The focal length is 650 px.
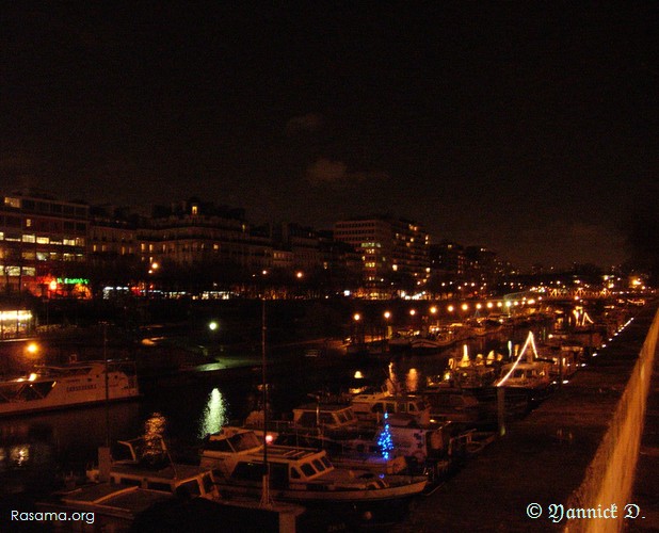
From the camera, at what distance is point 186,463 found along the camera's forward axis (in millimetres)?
20812

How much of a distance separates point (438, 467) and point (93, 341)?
31.3 metres

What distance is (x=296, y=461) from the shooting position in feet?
54.4

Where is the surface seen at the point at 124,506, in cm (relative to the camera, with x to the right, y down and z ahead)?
(-445, 522, 1420)

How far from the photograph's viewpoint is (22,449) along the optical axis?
24328 mm

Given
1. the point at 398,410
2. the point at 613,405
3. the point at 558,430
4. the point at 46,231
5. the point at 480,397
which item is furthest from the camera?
the point at 46,231

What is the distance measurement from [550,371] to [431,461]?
20581 mm

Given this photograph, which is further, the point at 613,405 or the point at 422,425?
the point at 422,425

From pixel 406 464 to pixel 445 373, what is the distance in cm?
2140

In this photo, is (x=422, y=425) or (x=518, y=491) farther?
(x=422, y=425)

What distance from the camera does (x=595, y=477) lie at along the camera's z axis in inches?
147

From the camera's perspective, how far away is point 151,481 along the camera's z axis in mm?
15797

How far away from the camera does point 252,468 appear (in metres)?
17.1

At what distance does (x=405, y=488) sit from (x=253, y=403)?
17711 mm

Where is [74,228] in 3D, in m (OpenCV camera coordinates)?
(-29.52, -4.38, 75.69)

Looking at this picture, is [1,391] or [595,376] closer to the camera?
[595,376]

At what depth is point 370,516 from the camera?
51.9 feet

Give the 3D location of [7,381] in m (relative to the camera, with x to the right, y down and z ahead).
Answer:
(-15.73, 5.61, 32.03)

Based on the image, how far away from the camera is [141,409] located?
104 feet

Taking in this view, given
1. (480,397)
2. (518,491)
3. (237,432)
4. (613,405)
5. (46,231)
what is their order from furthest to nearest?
(46,231) → (480,397) → (237,432) → (613,405) → (518,491)

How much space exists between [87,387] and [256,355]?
841 inches

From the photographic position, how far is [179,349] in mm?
45750

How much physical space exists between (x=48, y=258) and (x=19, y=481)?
5559 centimetres
